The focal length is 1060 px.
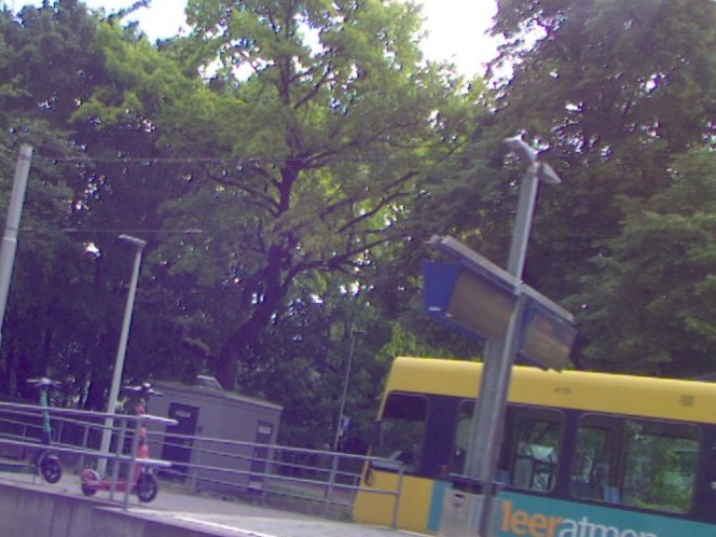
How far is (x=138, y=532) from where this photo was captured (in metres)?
9.66

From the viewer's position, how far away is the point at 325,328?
55.2 m

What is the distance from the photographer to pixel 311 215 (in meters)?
30.1

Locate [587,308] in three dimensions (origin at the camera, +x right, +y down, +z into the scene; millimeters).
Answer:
(4191, 792, 21332)

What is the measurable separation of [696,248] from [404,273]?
28.4 ft

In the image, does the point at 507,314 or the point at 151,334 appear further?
the point at 151,334

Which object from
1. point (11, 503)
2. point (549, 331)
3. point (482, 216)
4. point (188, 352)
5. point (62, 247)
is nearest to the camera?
point (11, 503)

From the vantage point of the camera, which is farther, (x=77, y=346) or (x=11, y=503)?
(x=77, y=346)

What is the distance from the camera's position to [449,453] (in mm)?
15610

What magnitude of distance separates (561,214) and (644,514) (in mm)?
10245

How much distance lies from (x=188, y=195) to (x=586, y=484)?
25.5 metres

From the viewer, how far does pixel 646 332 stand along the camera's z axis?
20934 mm

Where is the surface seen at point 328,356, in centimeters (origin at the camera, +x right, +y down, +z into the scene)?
(-175, 475, 6028)

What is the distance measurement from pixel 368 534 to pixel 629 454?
221 inches

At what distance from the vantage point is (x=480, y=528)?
11660 millimetres

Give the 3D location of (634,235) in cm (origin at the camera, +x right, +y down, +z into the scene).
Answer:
(503, -52, 2154)

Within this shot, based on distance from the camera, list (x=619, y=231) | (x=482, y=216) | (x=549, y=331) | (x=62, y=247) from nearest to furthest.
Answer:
1. (x=549, y=331)
2. (x=619, y=231)
3. (x=482, y=216)
4. (x=62, y=247)

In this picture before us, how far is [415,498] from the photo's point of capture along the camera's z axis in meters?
15.7

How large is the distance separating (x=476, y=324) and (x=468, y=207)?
44.6 feet

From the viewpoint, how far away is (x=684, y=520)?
14.1 metres

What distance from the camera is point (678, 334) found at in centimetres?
2070

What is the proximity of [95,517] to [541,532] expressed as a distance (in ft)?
23.1
